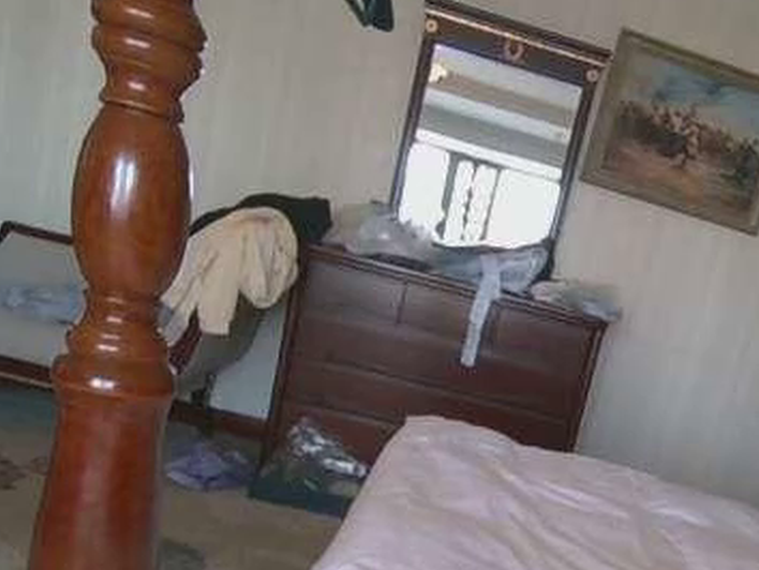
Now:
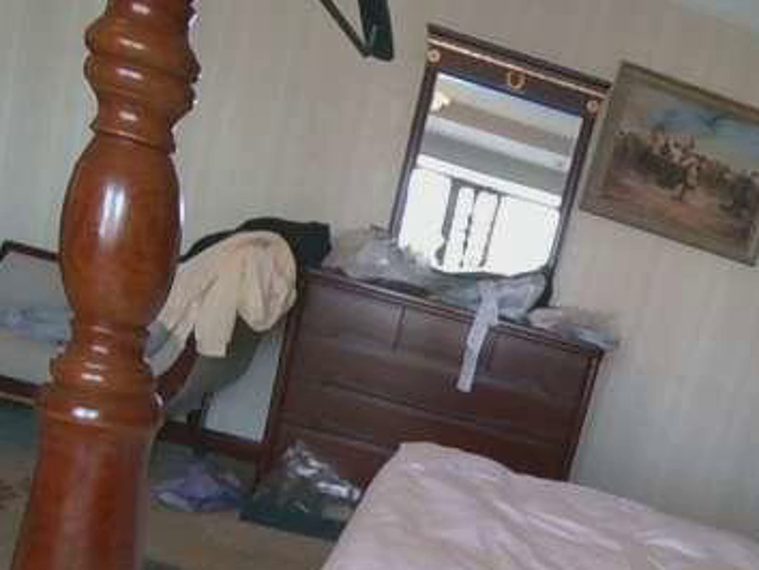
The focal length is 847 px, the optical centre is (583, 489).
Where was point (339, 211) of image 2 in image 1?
[339, 186]
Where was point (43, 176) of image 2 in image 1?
[41, 155]
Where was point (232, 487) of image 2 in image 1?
[239, 465]
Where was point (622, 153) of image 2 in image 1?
[623, 123]
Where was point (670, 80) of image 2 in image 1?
[669, 47]
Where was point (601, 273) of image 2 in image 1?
[602, 244]
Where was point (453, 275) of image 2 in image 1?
[454, 249]
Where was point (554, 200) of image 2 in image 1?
[554, 172]
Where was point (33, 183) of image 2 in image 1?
[30, 162]
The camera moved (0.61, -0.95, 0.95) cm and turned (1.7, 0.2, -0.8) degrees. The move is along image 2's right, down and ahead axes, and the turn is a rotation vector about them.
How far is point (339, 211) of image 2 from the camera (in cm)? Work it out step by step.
Match in image 1: (339, 186)
Lens distortion: small
With the camera's turn undone = (339, 186) rotated by (-1.7, -0.2, 0.8) degrees = (342, 210)
Disparity in x = 342 - 339 = 3 px, too small to triangulate
Estimated depth ~ 350.1 cm
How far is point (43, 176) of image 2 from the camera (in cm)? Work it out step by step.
Match in image 1: (41, 155)
Lens distortion: too large to triangulate
Estimated depth ~ 335.6 cm
